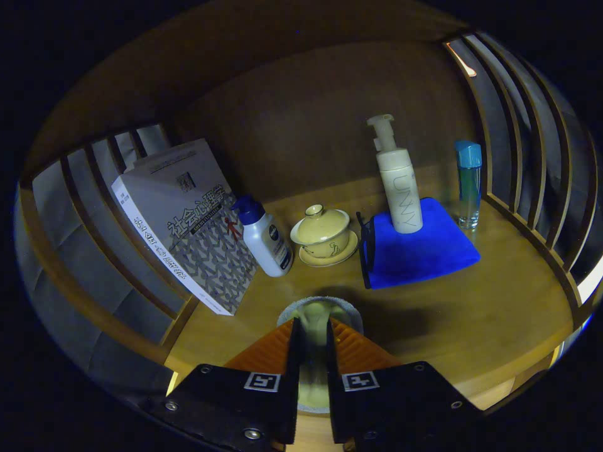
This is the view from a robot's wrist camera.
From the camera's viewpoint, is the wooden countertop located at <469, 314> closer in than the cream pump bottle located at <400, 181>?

yes

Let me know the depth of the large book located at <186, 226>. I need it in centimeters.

The large book located at <186, 226> is at a depth of 21 centimeters.

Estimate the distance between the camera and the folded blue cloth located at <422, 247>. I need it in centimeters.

The distance between the lens and the folded blue cloth located at <422, 247> is 22 centimeters.

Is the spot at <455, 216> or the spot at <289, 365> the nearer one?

The nearer to the camera, of the spot at <455, 216> and the spot at <289, 365>, is the spot at <289, 365>.

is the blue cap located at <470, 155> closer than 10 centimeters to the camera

no

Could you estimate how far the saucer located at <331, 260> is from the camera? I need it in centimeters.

The saucer located at <331, 260> sits 26 centimeters from the camera.

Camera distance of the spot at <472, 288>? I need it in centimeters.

The image puts the spot at <472, 288> at a depth of 15 centimeters.

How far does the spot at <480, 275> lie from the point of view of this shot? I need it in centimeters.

In this image, the depth of the spot at <480, 275> is roughly 16 centimeters.

